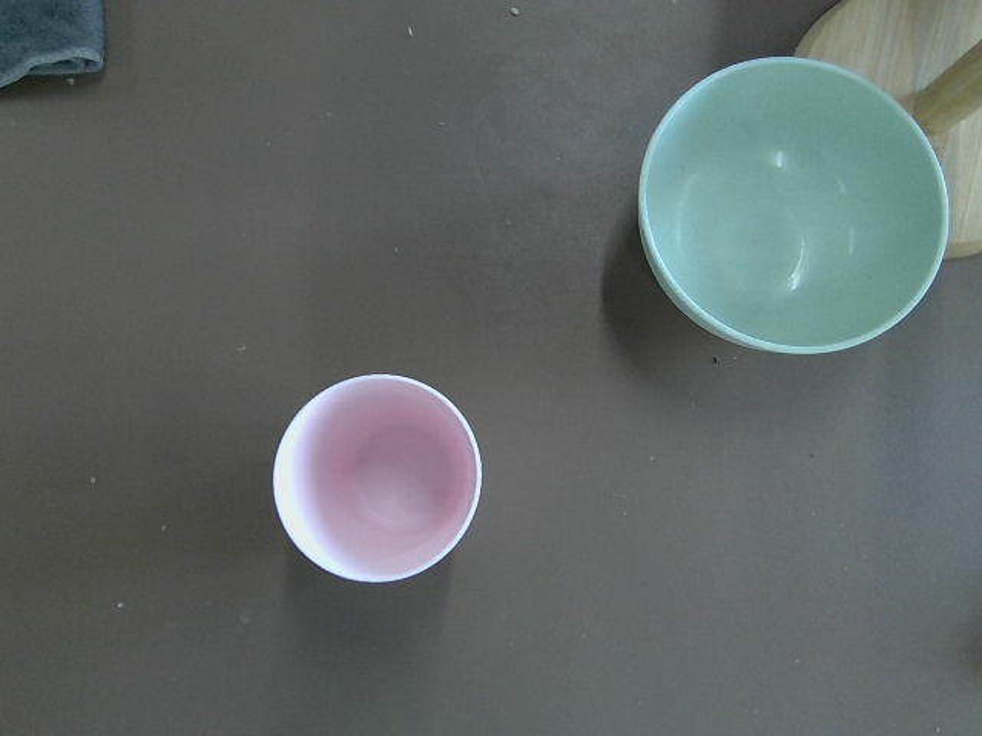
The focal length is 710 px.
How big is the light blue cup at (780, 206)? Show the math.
Real size ≈ 13.5 cm
Endpoints: (639, 206), (947, 206)
Size in the image = 947 − 639 = 308 px
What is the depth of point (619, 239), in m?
0.363
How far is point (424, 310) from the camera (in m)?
0.358
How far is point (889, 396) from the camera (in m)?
0.353
